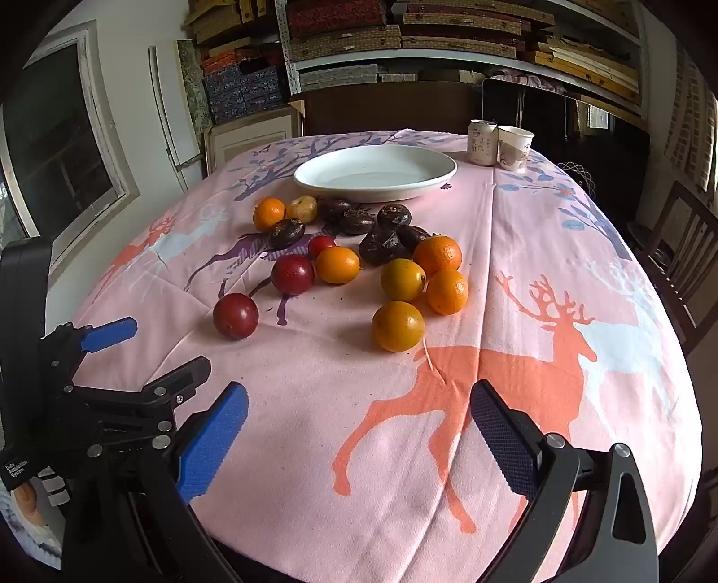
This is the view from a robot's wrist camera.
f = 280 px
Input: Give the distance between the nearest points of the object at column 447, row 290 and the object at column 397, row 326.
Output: 0.028m
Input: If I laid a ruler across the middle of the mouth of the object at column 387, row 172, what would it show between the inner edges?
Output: 0.242m
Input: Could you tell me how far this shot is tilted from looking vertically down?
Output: 49°
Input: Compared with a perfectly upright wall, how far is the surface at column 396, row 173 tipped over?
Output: 86°
